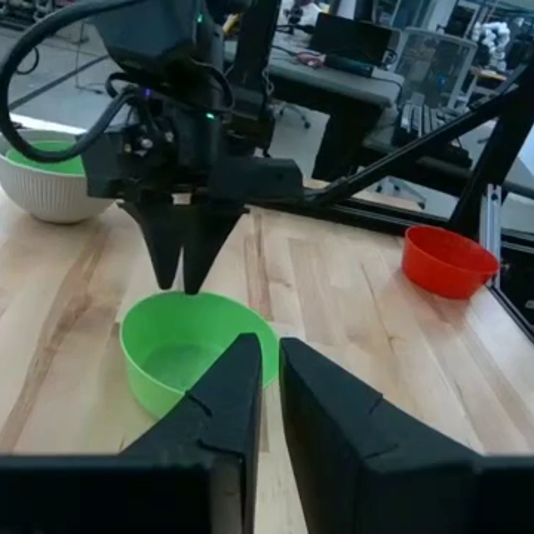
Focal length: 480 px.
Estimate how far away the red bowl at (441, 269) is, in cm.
56.3
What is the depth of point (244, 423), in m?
0.07
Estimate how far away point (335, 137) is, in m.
1.00
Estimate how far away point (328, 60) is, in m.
1.13
